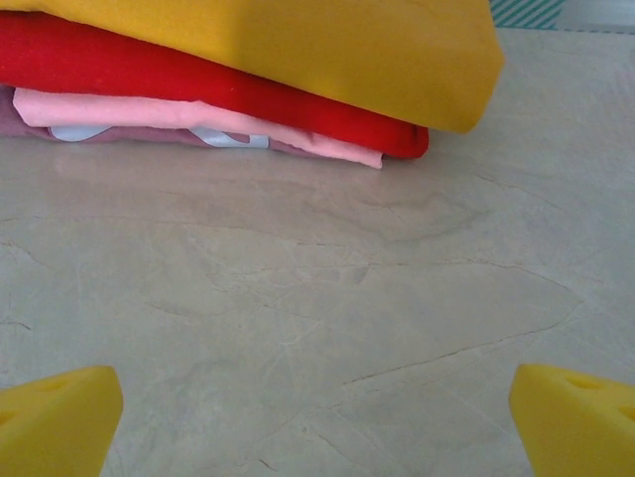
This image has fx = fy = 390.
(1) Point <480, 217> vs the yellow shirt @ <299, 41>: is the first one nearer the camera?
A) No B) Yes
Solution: A
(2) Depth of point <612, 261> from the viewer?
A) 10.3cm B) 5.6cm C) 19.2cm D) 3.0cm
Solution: C
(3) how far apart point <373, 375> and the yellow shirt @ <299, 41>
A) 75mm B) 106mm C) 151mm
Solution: C
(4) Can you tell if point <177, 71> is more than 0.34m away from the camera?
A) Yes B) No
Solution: B
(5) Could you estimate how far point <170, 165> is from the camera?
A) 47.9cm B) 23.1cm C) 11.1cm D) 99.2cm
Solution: B
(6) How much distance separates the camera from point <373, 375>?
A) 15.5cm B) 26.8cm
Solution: A
